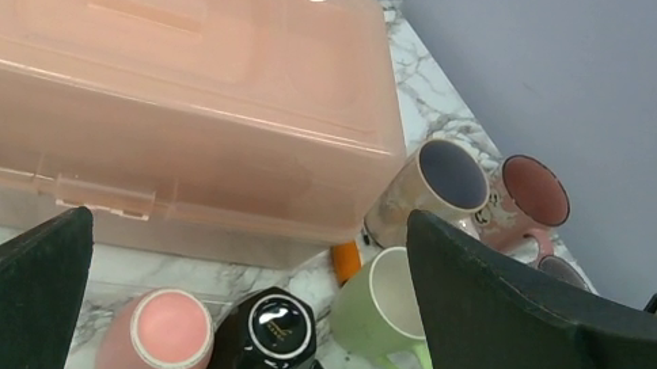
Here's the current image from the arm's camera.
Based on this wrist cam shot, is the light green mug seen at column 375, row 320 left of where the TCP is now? No
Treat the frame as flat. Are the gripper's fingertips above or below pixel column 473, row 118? In the frame, the gripper's fingertips are below pixel column 473, row 118.
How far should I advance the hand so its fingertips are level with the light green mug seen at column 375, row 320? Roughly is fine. The fingertips would draw even with the light green mug seen at column 375, row 320 after a forward move of 94 millimetres.
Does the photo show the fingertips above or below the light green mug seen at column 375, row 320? In the photo, the fingertips are above the light green mug seen at column 375, row 320.
